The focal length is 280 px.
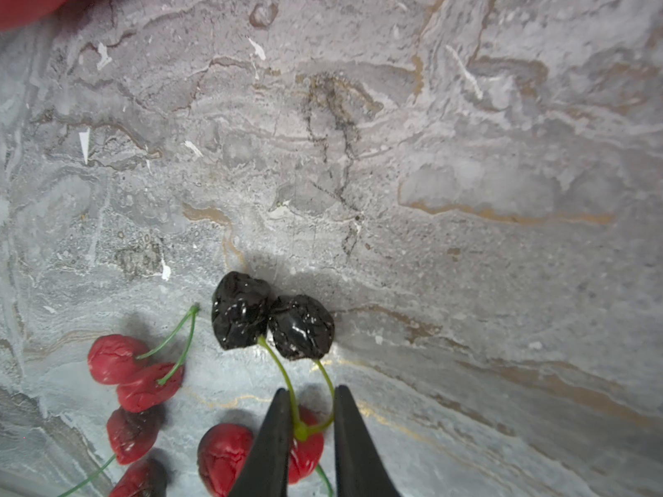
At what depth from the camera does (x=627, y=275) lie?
9.9 cm

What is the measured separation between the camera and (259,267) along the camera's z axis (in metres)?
0.134

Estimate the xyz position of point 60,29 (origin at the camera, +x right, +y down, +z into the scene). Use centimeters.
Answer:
(-16.8, -12.8, 15.6)

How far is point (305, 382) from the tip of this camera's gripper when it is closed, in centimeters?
3.9

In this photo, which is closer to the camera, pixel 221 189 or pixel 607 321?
pixel 607 321

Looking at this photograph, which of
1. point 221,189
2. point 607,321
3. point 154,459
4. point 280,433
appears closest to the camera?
point 280,433

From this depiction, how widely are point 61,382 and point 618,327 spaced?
303 millimetres

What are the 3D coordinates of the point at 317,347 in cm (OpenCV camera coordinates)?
(-0.6, 3.6, 10.9)

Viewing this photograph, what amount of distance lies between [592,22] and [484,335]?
103mm

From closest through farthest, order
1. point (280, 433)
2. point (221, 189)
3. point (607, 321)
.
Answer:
point (280, 433) < point (607, 321) < point (221, 189)

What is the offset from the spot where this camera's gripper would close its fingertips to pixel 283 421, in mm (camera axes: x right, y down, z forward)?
(-4, -5, -20)

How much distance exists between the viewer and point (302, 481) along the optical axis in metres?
0.136

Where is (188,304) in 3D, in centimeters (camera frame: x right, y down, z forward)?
(-7.9, 2.9, 14.7)

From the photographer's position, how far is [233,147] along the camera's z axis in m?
0.132

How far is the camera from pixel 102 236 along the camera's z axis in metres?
0.160

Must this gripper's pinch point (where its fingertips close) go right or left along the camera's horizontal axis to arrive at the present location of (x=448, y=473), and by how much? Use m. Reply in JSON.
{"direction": "right", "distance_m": 0.056}

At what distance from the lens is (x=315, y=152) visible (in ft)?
0.400

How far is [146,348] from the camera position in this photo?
152 millimetres

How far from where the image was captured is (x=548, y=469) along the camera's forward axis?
110 mm

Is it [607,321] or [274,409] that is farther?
[607,321]

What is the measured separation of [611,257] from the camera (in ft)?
0.328

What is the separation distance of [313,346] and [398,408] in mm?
47

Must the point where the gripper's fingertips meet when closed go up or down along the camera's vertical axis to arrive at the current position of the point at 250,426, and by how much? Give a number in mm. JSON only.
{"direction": "down", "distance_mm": 37}

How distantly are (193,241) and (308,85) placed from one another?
0.092 metres

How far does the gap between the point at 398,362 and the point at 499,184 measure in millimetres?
76

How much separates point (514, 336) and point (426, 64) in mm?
101
